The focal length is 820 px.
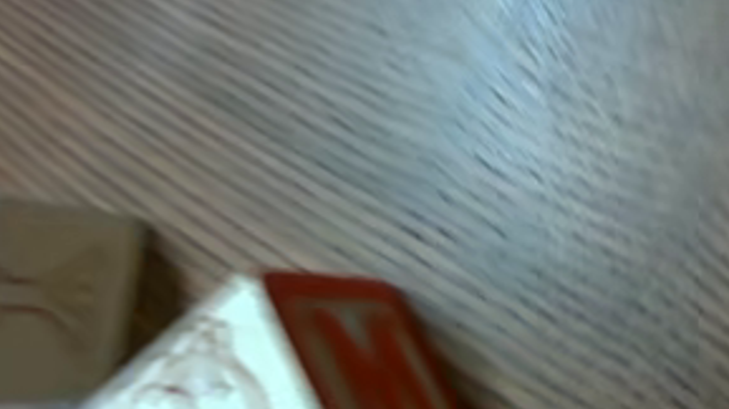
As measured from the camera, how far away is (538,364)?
4.16 inches

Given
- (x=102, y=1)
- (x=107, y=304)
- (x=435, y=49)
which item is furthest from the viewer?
(x=102, y=1)

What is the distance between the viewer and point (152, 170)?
151 mm

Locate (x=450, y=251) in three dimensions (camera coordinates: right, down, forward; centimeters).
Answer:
(1.2, 0.7, 11.6)

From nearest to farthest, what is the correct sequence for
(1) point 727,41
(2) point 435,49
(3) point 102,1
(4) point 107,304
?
1. (1) point 727,41
2. (2) point 435,49
3. (4) point 107,304
4. (3) point 102,1

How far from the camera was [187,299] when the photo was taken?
14.2 cm

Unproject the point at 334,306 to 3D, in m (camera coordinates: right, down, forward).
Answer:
(-0.003, 0.012, 0.103)

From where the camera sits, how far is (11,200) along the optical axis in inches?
5.07

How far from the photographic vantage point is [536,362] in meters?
0.11

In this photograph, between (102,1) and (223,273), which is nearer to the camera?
(223,273)

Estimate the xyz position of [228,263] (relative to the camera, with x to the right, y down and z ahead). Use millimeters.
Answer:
(-21, 9, 138)

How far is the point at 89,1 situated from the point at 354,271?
3.21 inches

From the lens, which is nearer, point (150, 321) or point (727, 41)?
point (727, 41)

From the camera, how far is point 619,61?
105 millimetres

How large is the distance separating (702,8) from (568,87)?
2.0 centimetres

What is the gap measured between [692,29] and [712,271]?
0.03 m

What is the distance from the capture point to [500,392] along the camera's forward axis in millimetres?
108

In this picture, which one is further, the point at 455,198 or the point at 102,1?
the point at 102,1

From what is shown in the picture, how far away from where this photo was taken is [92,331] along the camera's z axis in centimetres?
14.2

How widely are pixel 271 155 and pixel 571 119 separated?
0.05 m

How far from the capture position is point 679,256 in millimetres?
97
